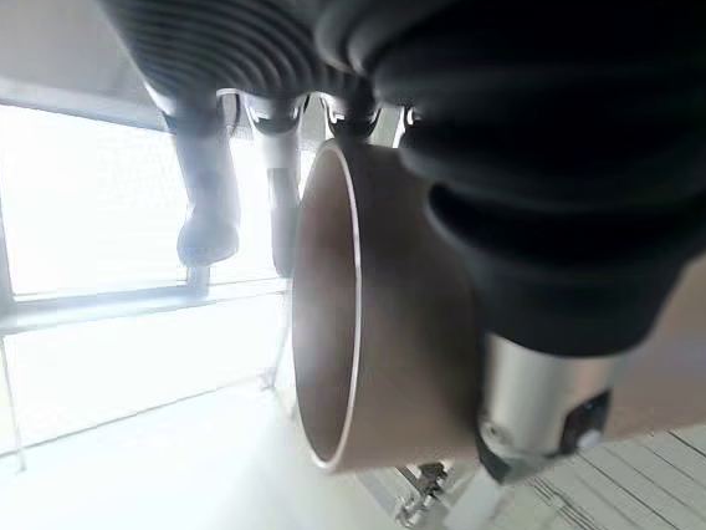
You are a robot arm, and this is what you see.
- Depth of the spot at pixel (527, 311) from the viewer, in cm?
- 6.4 centimeters.
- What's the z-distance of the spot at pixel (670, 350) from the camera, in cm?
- 10.0 centimeters.
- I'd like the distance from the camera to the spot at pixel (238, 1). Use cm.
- 6.6 centimeters.
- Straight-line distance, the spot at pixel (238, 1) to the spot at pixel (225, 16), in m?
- 0.006 meters.
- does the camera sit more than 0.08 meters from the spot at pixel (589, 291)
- No.
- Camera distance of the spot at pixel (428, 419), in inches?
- 3.7 inches.
